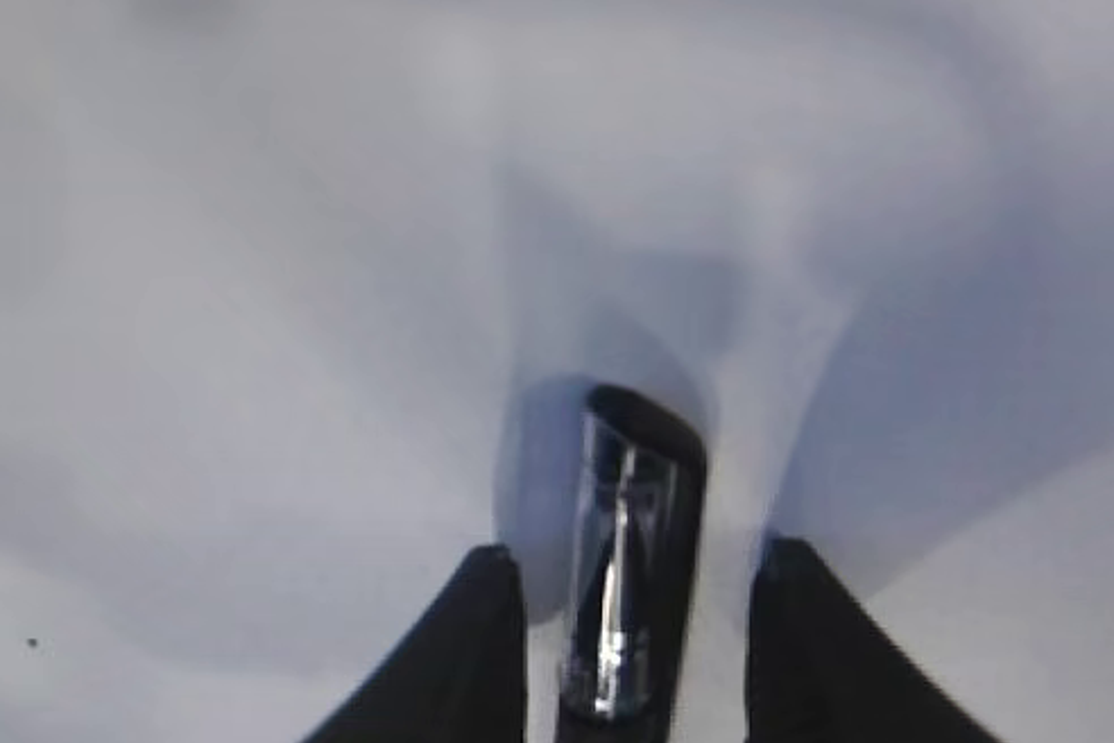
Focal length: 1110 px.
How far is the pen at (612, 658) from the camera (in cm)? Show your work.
Actual span ~ 1.3 cm
Edges: (565, 654), (680, 665)
Apparent span = sqrt((680 - 565)**2 + (665 - 654)**2) = 116 px
Depth = focal length * actual span / apparent span = 1110 * 1.3 / 116 = 12.4 cm
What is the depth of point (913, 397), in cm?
11.0
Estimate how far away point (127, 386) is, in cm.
12.1
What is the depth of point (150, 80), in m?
0.11
